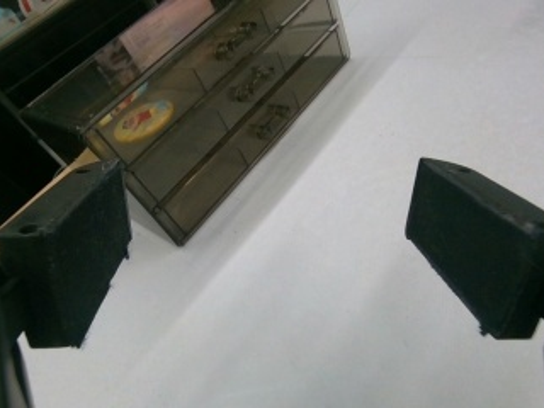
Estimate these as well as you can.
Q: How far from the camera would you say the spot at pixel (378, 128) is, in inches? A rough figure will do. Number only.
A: 10
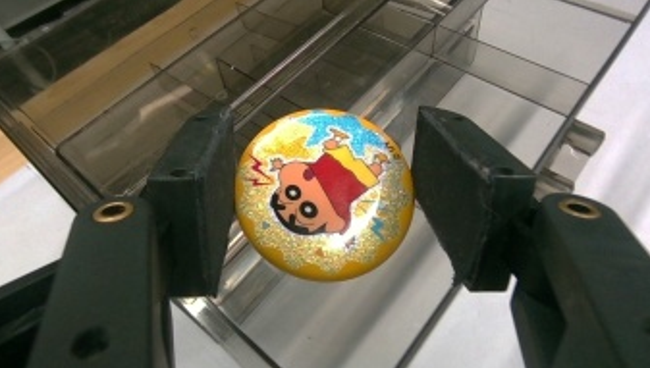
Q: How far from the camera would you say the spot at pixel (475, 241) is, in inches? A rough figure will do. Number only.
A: 3
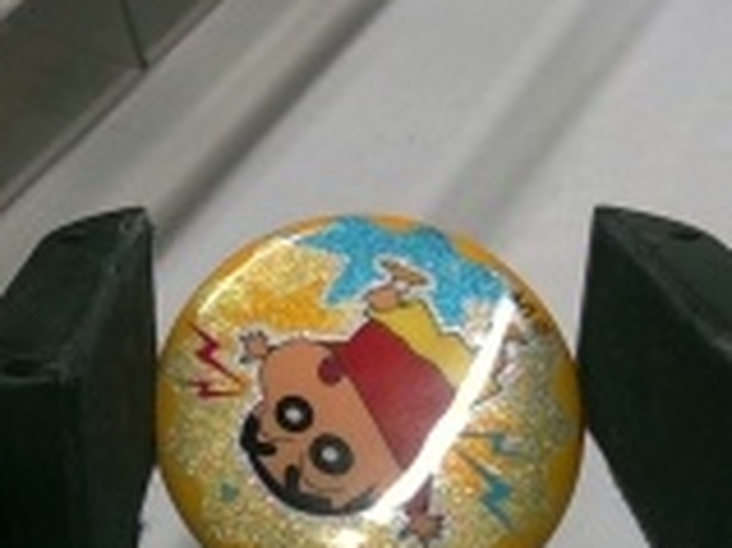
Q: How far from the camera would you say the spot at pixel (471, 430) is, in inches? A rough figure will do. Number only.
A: 4
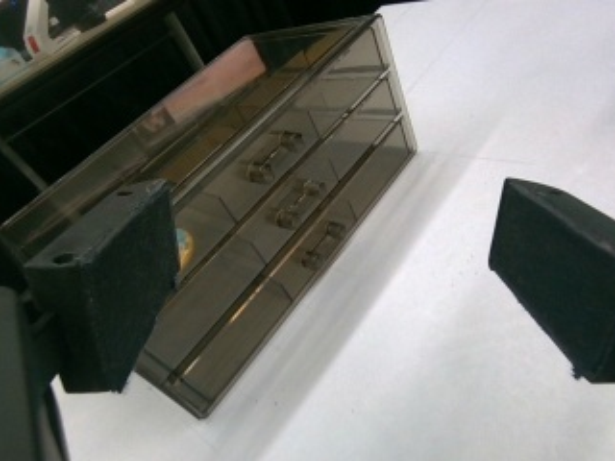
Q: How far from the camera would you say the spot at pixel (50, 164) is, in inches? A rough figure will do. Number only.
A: 57
